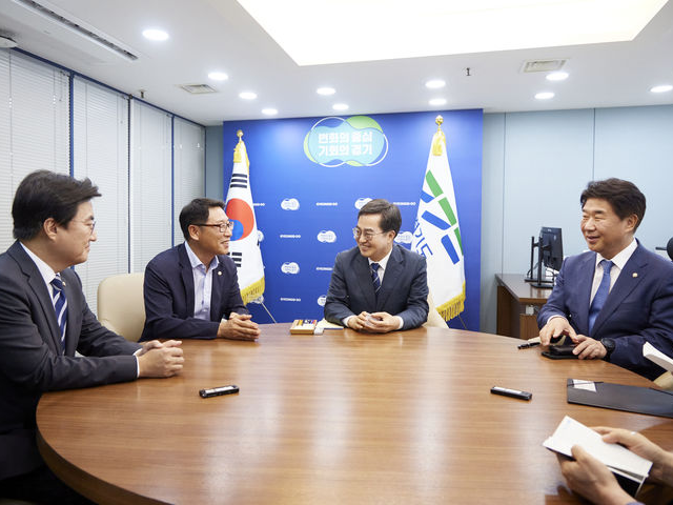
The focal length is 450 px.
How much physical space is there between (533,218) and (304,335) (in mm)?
4307

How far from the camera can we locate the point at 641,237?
17.6 ft

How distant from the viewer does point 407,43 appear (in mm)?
4087

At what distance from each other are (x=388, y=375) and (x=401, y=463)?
25.3 inches

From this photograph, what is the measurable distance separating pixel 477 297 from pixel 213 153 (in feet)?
13.4

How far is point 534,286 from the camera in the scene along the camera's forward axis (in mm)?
4556

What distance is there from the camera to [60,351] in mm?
1568

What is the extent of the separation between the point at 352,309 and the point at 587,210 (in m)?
1.39

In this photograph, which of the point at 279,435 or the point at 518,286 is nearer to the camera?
the point at 279,435

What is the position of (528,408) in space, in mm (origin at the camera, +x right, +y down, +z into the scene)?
(555, 452, 1318)

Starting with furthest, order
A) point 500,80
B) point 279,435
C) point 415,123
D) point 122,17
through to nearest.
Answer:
point 415,123
point 500,80
point 122,17
point 279,435

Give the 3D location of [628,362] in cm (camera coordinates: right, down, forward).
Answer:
(123, 46, 193)

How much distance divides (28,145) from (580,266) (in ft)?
13.7

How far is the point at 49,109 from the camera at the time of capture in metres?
3.90

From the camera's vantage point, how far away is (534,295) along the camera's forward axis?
399cm

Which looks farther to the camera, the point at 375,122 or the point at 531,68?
the point at 375,122

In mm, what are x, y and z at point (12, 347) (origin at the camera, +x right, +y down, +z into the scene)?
(-962, 282, 1313)

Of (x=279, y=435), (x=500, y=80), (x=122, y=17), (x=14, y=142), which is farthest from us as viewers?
(x=500, y=80)

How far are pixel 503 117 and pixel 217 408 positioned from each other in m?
5.38

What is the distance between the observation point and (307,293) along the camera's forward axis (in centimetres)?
582

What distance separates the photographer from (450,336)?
2305 mm

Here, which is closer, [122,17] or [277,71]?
[122,17]

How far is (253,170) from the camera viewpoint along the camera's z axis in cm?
589
